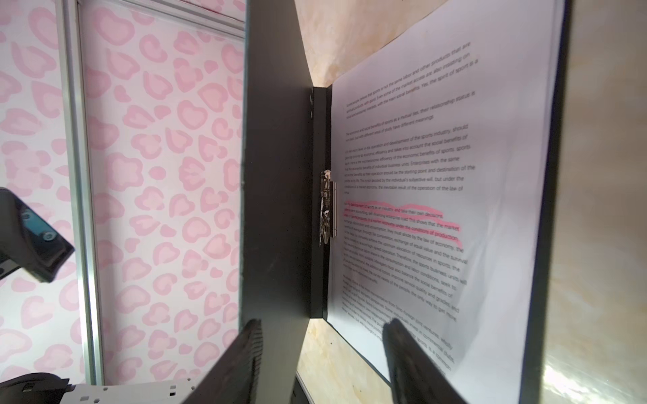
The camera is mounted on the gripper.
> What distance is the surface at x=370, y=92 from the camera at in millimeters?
234 millimeters
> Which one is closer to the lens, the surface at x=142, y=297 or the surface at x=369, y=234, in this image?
the surface at x=369, y=234
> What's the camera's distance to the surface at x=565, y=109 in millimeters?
111 millimeters
